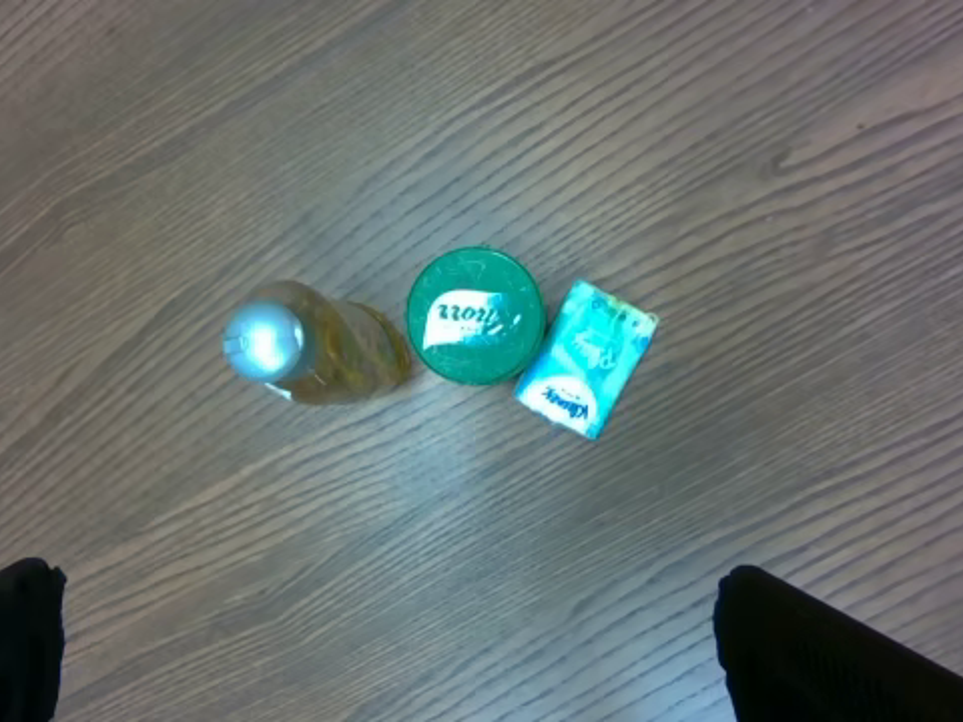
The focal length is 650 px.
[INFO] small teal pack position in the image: (586, 359)
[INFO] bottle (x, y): (303, 345)
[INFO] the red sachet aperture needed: Not visible.
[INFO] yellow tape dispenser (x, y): Yellow tape dispenser not found.
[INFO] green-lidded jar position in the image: (474, 317)
